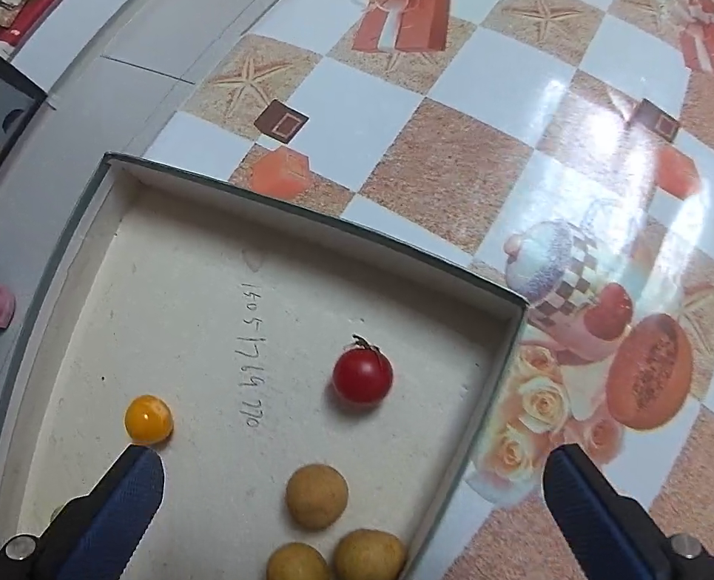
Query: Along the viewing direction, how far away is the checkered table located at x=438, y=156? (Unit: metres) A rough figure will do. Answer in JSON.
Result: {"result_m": 0.21}
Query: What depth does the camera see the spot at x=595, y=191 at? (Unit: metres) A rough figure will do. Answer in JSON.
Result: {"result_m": 0.19}
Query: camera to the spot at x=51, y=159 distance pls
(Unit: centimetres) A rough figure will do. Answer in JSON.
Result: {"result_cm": 106}
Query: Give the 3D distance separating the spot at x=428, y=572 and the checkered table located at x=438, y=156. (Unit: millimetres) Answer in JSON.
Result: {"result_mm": 189}
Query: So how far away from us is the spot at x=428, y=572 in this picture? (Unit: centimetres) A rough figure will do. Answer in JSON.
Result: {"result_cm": 16}
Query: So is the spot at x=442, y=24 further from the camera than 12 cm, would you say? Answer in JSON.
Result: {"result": true}
